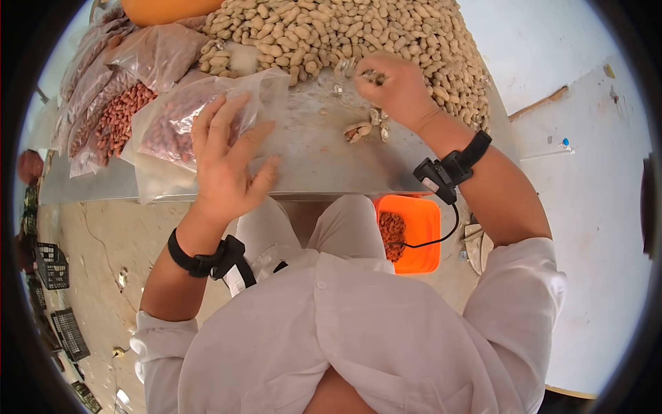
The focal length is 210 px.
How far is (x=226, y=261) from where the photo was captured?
270 mm

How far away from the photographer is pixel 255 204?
22.9cm

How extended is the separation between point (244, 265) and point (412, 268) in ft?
2.496

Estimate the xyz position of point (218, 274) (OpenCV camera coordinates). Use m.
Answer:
(-0.178, 0.104, 0.276)

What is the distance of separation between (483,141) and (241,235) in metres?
0.538

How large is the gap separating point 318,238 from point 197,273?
40.6 cm

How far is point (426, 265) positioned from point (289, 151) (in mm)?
832

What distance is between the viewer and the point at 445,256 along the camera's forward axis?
1.230m

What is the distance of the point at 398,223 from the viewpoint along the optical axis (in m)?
1.090

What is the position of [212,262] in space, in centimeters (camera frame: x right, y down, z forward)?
(-15.6, 7.1, 23.1)

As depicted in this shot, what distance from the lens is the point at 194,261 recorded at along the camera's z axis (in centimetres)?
21.2

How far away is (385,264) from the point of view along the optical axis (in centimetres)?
48.3

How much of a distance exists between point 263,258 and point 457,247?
130.1 cm

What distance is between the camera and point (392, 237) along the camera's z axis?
1.053 metres

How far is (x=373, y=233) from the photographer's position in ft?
1.834

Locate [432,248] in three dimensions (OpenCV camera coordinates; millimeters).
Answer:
(424, 186, 844)

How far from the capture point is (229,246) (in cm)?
26.7

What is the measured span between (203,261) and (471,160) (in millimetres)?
339
